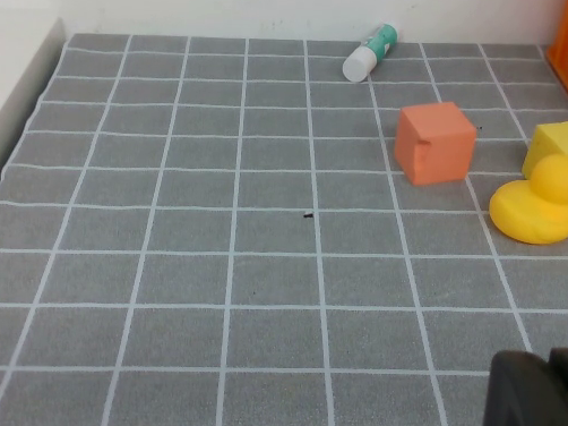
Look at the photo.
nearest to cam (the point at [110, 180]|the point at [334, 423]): the point at [334, 423]
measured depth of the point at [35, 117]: 48.1 cm
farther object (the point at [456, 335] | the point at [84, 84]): the point at [84, 84]
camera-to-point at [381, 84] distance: 53.3 cm
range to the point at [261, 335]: 33.3 cm
